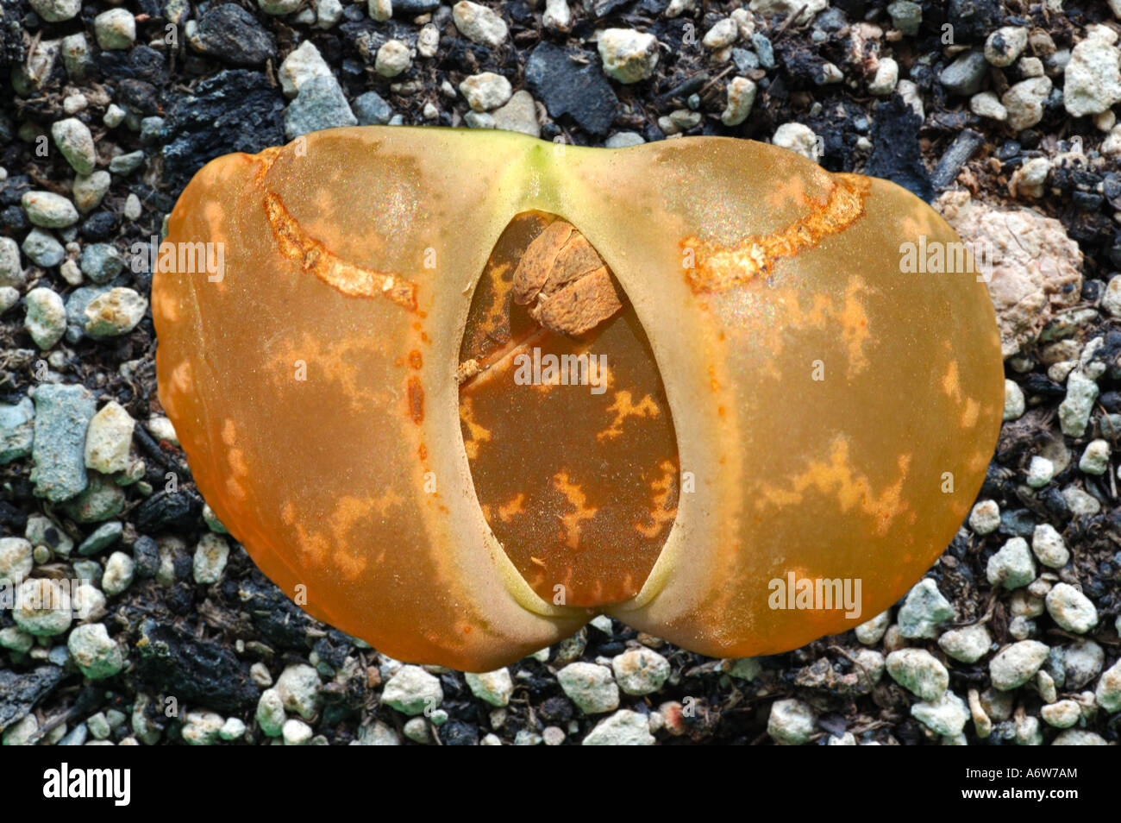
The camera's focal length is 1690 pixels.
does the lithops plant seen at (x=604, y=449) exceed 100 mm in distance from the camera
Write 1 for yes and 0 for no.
0
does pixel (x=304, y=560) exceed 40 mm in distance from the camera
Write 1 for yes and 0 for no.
1
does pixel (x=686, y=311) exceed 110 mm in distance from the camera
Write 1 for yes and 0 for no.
0
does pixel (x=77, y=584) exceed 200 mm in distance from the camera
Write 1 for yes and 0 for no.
0
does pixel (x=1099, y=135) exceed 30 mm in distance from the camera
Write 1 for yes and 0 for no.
1
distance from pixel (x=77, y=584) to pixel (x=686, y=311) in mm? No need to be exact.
around 34 mm
